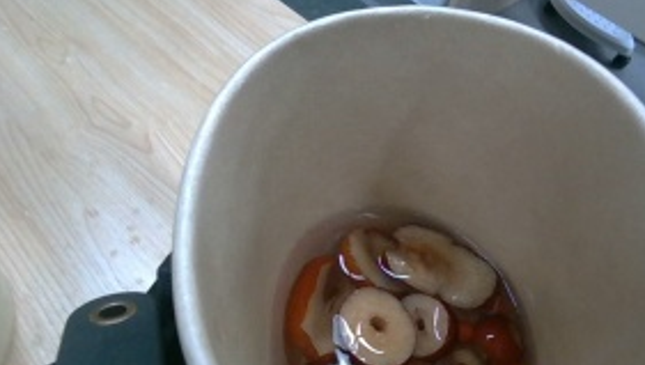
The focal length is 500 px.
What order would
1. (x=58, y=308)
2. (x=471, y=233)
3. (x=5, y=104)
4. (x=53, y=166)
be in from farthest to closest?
(x=5, y=104) → (x=53, y=166) → (x=58, y=308) → (x=471, y=233)

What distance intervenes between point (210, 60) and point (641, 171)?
344 mm

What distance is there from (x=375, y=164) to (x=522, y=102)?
0.141 ft

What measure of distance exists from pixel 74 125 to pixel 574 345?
0.309 m

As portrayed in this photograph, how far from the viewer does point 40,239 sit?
0.266 m

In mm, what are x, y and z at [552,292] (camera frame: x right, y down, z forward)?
(50, 24, 105)

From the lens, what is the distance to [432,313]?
12.1cm

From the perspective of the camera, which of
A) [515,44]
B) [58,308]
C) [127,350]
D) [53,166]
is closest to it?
[127,350]

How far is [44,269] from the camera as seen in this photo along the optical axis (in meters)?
0.256

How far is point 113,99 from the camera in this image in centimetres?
33.7

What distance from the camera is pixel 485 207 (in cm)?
12.5

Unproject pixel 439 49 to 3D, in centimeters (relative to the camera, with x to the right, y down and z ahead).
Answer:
(2.3, -2.6, 9.5)

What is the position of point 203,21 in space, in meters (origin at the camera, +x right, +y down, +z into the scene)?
(-0.094, -0.129, 0.408)

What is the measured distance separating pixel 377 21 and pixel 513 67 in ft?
0.088

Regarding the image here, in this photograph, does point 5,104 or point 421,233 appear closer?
point 421,233

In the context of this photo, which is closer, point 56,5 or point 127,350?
point 127,350

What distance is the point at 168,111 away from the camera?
339mm

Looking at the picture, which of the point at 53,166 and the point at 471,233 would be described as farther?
the point at 53,166

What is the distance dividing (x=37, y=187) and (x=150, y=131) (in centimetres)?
7.0

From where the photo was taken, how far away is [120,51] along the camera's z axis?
1.206ft

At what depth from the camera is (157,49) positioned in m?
0.376

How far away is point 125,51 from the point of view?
14.51 inches
